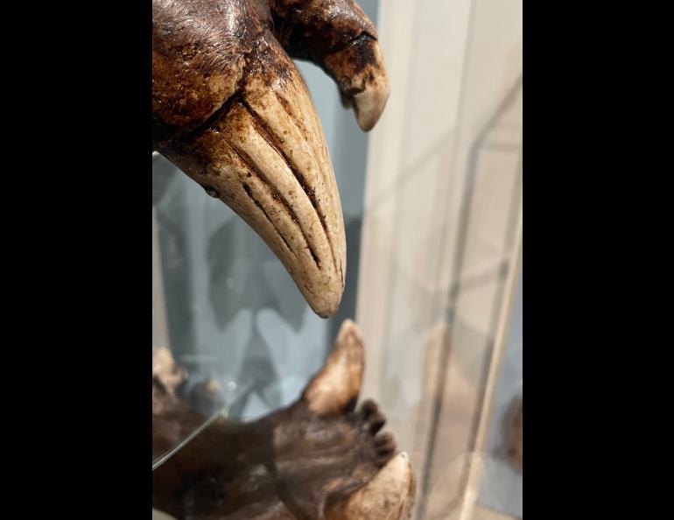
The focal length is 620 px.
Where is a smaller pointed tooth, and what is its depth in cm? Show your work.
Position in the image: (338, 375)
Opposite edges: (321, 414), (357, 326)
Size in pixels = √((357 - 321)² + (414 - 326)²) = 95 px
Actual size ≈ 3.4 cm
Distance from the camera = focal length · actual size / size in pixels = 620 · 3.4 / 95 = 22.2 cm
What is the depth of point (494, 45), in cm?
26.8
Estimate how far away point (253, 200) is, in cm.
13.1
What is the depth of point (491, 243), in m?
0.311
